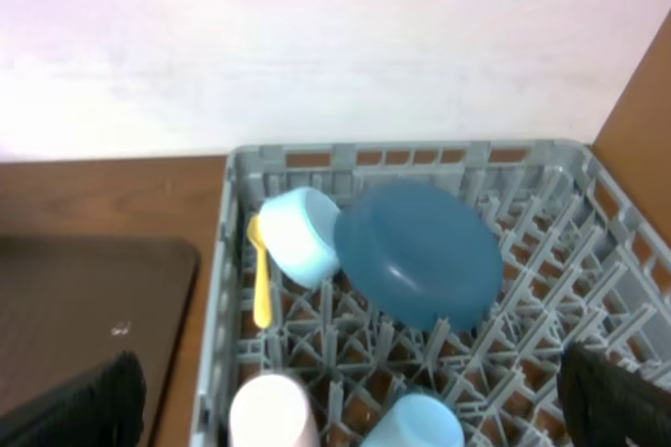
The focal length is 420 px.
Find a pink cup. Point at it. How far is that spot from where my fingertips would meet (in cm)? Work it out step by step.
Where the fingertips would meet: at (341, 385), depth ~ 9.5 cm
Pink cup: at (273, 429), depth ~ 29.5 cm
Forward = object depth - fingertip depth = 29.5 - 9.5 = 20.0 cm
Right of the fingertips ~ -4.8 cm
Down from the fingertips ~ 10.5 cm
Straight-line distance = sqrt(forward**2 + right**2 + down**2) = sqrt(20.0**2 + (-4.8)**2 + 10.5**2) = 23.1 cm
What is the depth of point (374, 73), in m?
0.62
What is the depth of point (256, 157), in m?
0.55
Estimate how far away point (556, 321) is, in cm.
48.4
